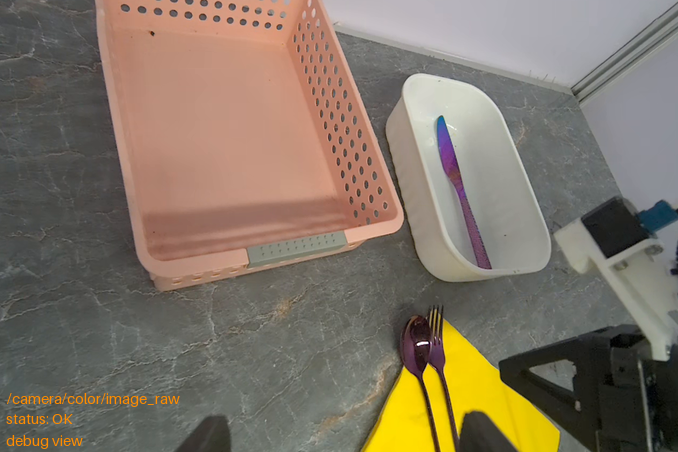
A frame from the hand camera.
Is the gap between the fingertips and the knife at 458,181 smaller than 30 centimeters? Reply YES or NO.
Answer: NO
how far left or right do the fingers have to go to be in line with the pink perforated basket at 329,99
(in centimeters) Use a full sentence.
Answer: The sideways correction needed to align the end effector with the pink perforated basket at 329,99 is 0.4 centimeters to the left.
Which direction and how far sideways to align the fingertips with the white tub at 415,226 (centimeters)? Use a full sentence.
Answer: The TCP must translate sideways to align with the white tub at 415,226, by 9.3 centimeters to the right.
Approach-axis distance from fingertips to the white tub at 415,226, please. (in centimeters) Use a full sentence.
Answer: Measured along the approach axis, the fingertips are short of the white tub at 415,226 by 31.0 centimeters.
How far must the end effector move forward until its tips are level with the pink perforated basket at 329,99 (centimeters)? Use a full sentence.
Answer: Looking down the gripper's axis, the fingertips are behind the pink perforated basket at 329,99 by 34.8 centimeters.
